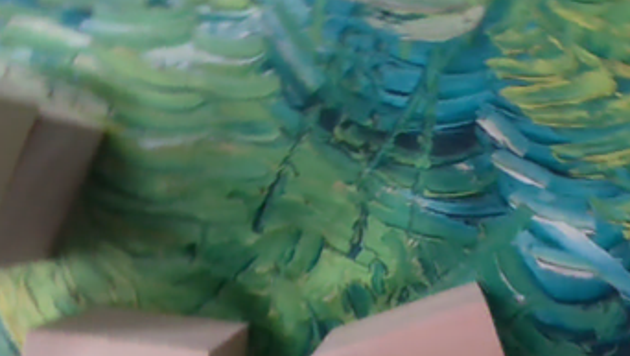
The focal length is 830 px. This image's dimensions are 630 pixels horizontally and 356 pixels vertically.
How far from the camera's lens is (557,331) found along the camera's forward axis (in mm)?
314

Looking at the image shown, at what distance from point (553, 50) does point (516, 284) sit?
9.3cm

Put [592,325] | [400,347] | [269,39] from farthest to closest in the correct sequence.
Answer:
[269,39]
[592,325]
[400,347]

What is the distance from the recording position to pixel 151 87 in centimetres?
33.7

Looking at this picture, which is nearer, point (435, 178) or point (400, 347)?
point (400, 347)

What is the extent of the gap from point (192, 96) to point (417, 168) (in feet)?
0.30

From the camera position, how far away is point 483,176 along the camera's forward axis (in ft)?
1.04

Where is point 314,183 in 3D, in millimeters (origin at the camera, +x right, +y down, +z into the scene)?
(0, 2, 328)

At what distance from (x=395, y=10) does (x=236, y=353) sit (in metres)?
0.14

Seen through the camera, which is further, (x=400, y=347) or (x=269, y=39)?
(x=269, y=39)

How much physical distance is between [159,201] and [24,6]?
94mm

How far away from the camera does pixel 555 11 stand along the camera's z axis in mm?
316

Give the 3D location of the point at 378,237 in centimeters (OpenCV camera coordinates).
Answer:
(2.5, 2.3, 32.4)

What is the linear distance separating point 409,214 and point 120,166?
4.51 inches

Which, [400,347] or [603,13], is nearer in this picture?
[400,347]

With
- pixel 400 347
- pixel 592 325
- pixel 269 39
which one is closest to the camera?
pixel 400 347

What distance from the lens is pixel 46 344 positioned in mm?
283

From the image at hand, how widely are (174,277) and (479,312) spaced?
128 millimetres

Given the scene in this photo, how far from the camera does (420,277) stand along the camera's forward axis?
12.63 inches

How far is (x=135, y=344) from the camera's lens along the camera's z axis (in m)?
0.28

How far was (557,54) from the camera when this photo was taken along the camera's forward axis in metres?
0.32

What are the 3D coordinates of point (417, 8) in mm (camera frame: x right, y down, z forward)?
(40, -67, 324)

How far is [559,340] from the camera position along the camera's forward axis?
12.35 inches
